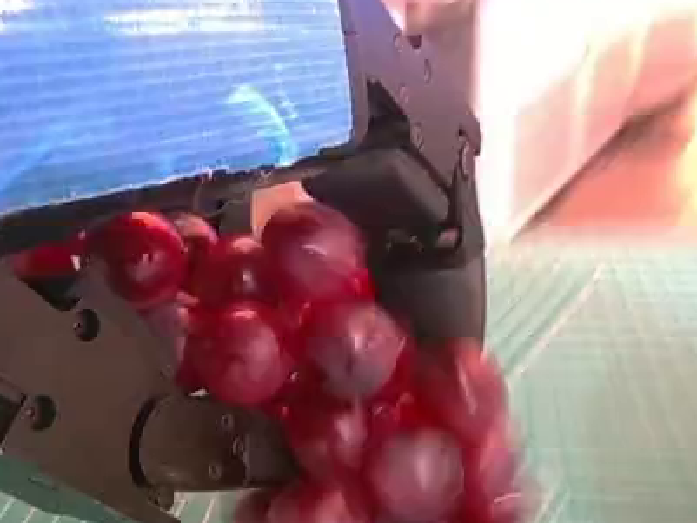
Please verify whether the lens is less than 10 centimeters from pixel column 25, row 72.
yes
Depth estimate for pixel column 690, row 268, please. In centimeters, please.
approximately 32.7 centimeters
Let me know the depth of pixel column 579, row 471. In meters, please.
approximately 0.215 meters
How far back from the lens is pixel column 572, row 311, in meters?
approximately 0.301 meters
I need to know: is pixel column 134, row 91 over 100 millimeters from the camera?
no
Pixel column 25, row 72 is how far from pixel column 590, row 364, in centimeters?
approximately 25.0 centimeters
